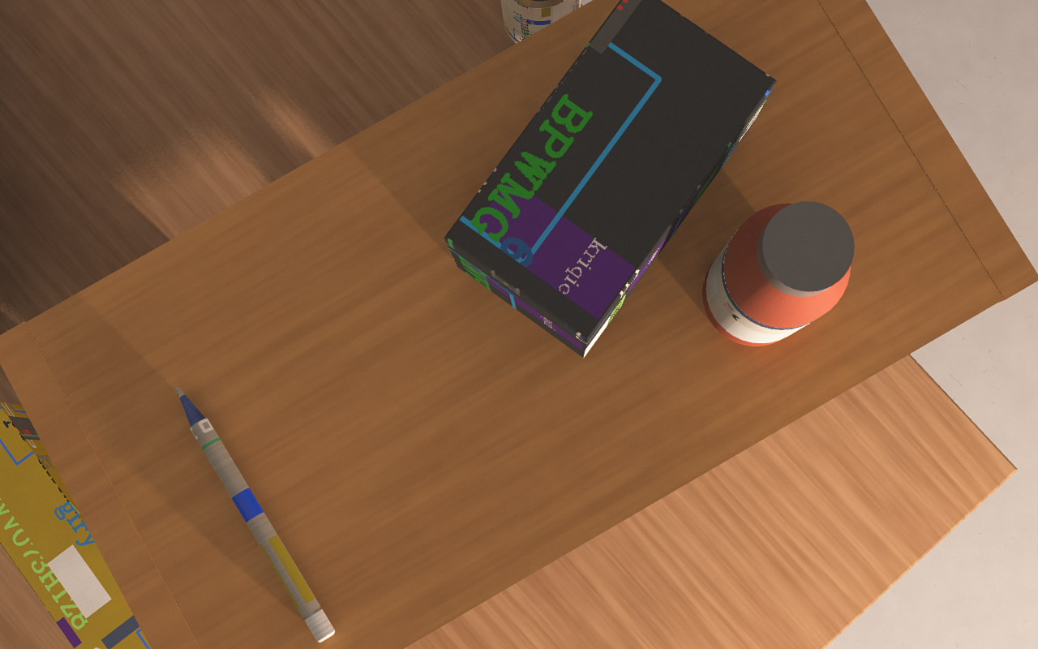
The pen at pixel (257, 522) sits 56.0 centimeters from the camera.
Looking through the camera, the bottle at pixel (778, 272) is about 45.0 centimeters away.
The camera depth at the spot at pixel (354, 354) is 57.4 centimeters.
The distance from the camera to the box at pixel (608, 169) is 50.4 centimeters.
